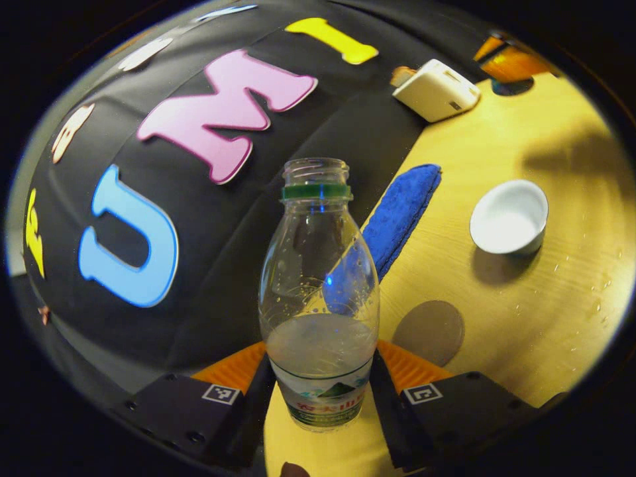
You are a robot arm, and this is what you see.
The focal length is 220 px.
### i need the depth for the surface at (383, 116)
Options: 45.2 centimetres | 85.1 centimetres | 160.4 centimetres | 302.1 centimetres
45.2 centimetres

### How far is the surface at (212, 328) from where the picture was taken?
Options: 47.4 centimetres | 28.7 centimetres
47.4 centimetres

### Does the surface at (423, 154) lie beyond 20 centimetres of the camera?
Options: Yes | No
Yes

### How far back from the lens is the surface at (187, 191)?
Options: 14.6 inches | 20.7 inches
14.6 inches

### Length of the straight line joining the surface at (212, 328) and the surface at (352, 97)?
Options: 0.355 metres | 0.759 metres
0.759 metres

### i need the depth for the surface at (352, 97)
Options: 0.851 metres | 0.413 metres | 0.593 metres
0.413 metres

